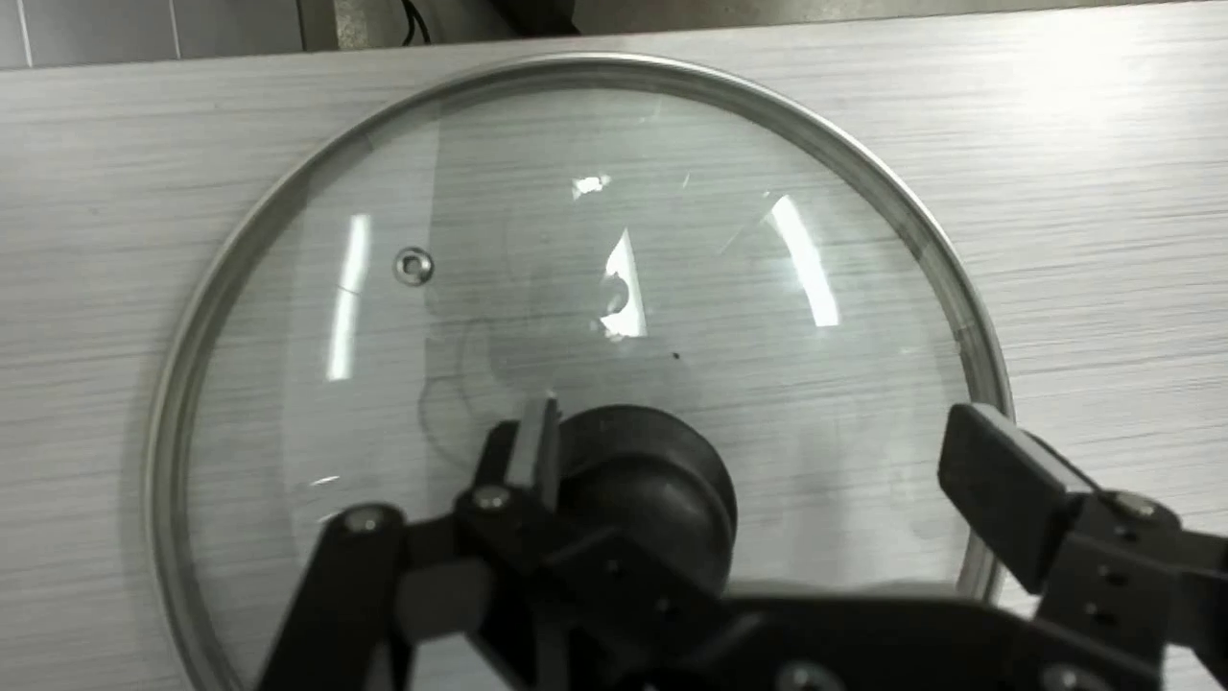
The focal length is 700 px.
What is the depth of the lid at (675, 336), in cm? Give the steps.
Actual size: about 24.6 cm
Endpoints: (158, 400), (977, 300)
Size in the image = sqrt((977 - 158)^2 + (400 - 300)^2) = 825 px
Distance = focal length * actual size / size in the image = 700 * 24.6 / 825 = 20.9 cm
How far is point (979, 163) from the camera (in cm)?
22.5
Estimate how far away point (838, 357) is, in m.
0.22
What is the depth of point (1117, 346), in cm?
23.5
